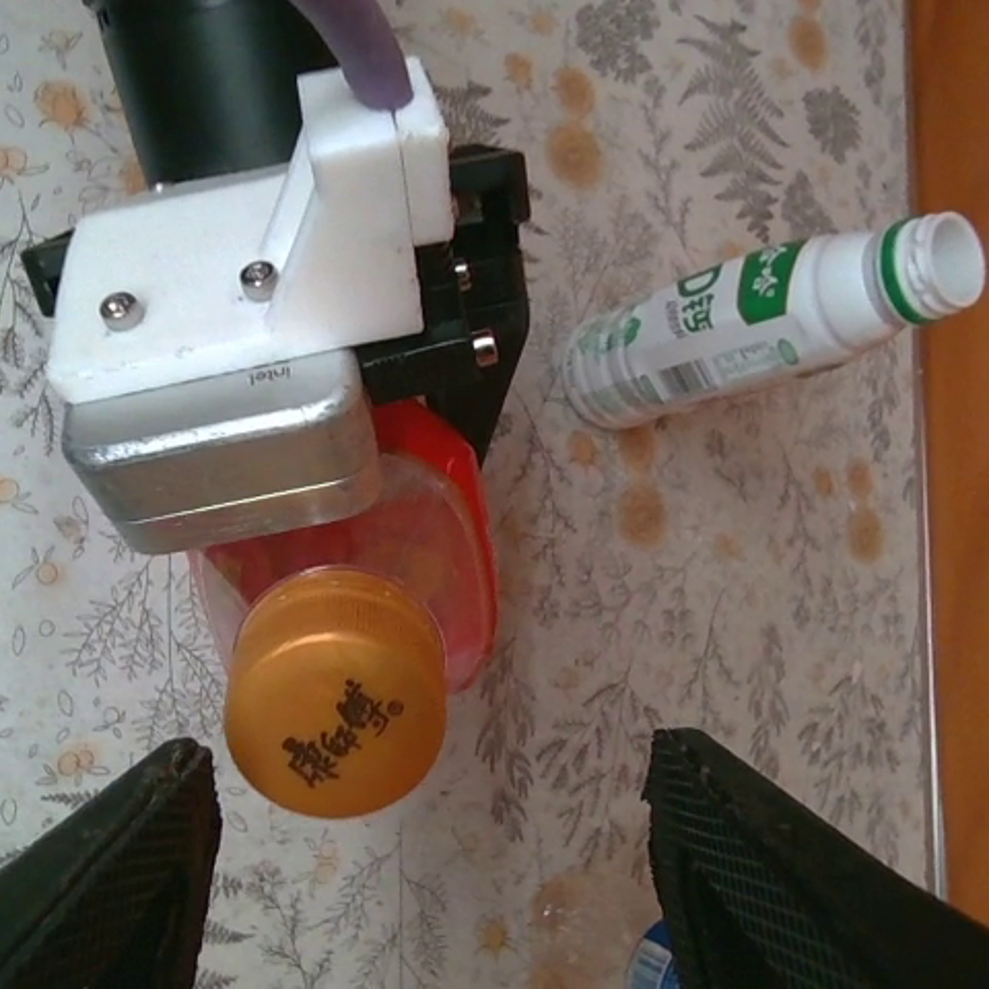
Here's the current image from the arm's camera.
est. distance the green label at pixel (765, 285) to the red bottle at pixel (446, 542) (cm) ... 25.0
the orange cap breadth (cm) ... 2.8
